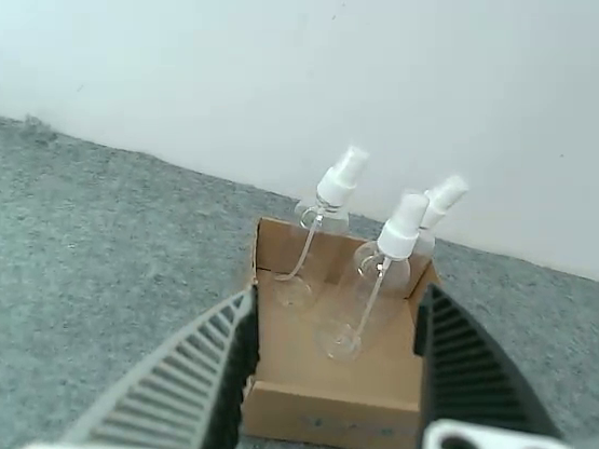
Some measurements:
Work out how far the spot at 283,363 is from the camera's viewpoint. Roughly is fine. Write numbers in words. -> Thirty-two centimetres
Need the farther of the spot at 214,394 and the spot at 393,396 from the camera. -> The spot at 393,396
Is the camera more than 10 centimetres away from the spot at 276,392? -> Yes
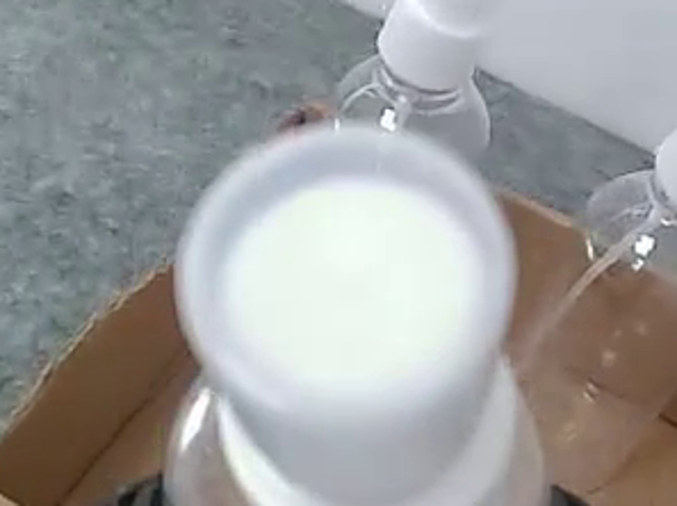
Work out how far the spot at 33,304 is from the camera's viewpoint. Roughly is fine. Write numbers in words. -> Thirty-one centimetres
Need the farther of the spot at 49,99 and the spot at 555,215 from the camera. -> The spot at 49,99
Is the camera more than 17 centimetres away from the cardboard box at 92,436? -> Yes
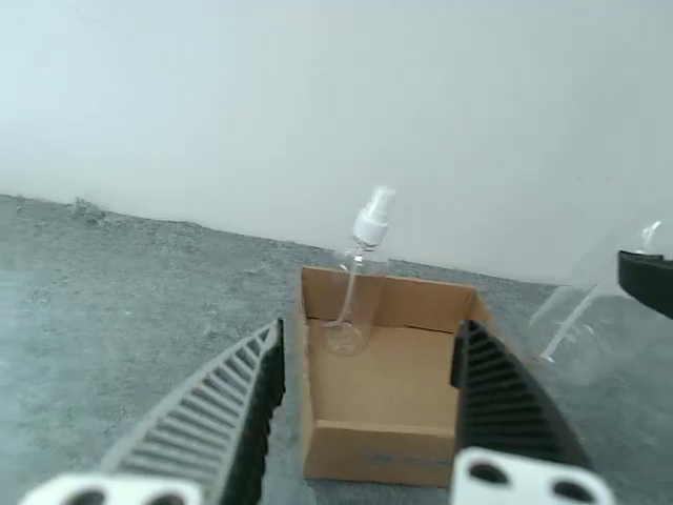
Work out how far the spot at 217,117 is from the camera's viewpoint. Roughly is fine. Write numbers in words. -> Fifty-one centimetres
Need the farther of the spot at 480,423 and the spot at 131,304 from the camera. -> The spot at 131,304
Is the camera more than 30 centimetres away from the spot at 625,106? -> Yes
